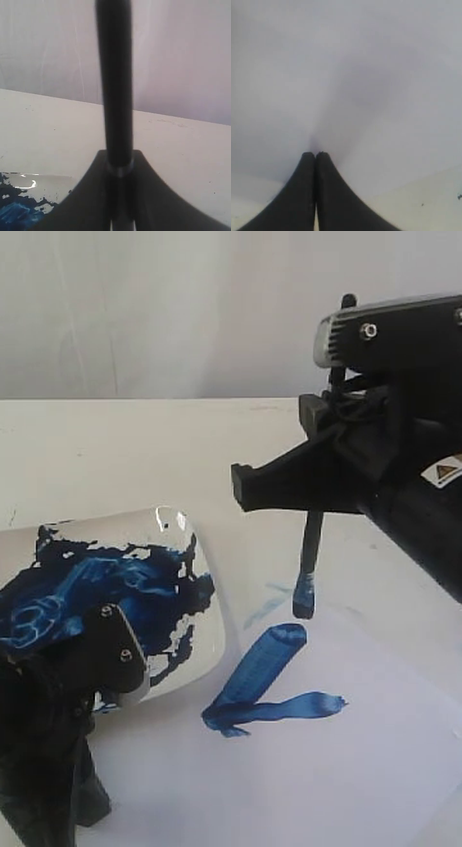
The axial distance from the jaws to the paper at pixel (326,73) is 0.020 m.
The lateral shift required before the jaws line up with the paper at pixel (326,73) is 0.006 m to the right.
